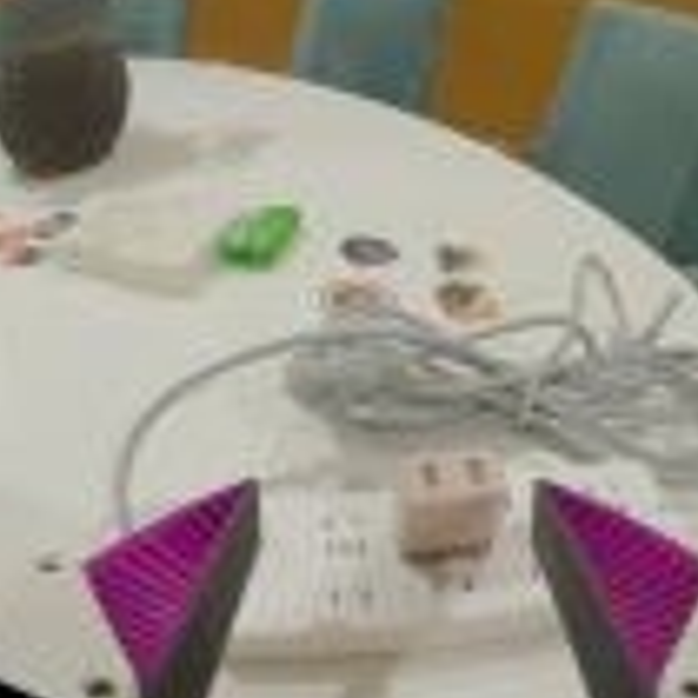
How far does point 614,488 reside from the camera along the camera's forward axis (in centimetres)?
26.5

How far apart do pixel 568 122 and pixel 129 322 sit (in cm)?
92.9

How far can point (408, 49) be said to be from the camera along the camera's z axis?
4.147 ft

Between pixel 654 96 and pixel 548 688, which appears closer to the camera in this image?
pixel 548 688

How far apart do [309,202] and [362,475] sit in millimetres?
363

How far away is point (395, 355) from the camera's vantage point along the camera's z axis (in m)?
0.316

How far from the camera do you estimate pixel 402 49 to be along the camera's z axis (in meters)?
1.273

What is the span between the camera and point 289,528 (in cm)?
25.4

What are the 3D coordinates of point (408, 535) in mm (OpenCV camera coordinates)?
(23, 75, 224)

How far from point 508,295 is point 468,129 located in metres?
2.380

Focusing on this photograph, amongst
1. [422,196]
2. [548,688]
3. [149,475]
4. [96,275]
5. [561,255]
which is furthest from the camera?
[422,196]

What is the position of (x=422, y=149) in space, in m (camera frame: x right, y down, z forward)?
(0.096, -0.266, 0.744)

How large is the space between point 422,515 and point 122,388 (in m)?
0.234

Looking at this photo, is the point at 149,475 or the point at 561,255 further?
the point at 561,255

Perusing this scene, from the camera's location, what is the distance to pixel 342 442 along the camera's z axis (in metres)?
0.337

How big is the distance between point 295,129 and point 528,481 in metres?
0.681

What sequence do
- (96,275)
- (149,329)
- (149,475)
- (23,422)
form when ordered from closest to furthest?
(149,475), (23,422), (149,329), (96,275)

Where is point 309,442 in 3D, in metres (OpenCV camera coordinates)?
(-0.024, 0.055, 0.337)

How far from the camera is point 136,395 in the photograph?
36.2 cm

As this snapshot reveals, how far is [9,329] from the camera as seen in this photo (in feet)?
1.348

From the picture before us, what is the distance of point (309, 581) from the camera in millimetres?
232

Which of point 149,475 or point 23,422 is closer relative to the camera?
point 149,475

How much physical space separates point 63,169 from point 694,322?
730 millimetres
